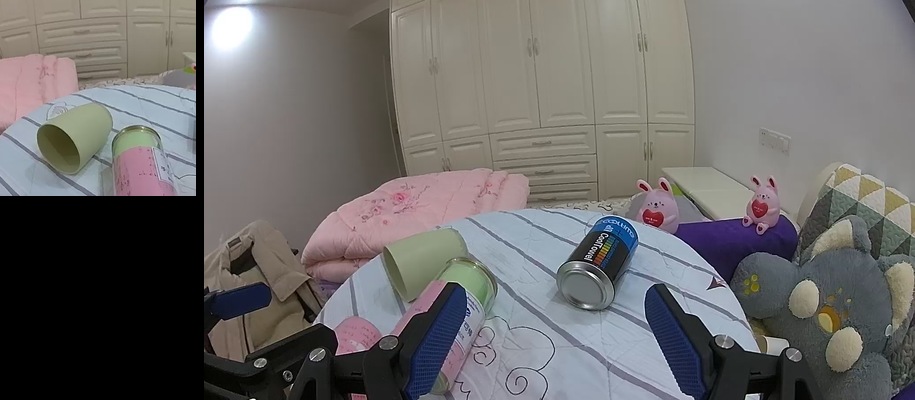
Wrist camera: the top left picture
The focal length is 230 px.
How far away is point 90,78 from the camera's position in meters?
2.150

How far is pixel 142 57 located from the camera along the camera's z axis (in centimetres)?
209.8

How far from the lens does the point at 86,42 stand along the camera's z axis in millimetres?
2010

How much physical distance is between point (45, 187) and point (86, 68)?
1.866 meters

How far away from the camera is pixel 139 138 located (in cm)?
26.9

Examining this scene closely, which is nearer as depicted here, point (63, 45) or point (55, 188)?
point (55, 188)

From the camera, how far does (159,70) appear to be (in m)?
2.155

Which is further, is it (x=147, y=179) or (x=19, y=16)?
(x=19, y=16)

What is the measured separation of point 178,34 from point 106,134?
195.2cm

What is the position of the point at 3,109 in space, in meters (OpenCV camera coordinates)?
(-0.381, 0.035, 0.864)

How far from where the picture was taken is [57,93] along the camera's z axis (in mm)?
1118

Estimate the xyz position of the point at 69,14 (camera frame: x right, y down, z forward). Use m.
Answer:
(-0.250, -0.736, 1.891)

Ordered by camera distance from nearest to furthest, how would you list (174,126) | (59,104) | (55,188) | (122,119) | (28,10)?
(55,188)
(174,126)
(122,119)
(59,104)
(28,10)

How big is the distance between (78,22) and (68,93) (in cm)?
100.7

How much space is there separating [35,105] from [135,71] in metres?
1.386

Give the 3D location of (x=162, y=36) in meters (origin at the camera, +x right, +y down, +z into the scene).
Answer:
(0.584, -0.587, 2.022)

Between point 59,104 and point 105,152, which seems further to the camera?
point 59,104

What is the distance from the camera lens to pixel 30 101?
0.951m

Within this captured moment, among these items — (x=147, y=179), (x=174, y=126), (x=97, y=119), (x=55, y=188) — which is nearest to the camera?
(x=147, y=179)

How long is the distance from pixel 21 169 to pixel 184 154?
24.7cm

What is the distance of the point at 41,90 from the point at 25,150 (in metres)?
0.748

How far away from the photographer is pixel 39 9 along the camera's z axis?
1848 millimetres

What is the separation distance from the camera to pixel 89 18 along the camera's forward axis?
1918mm
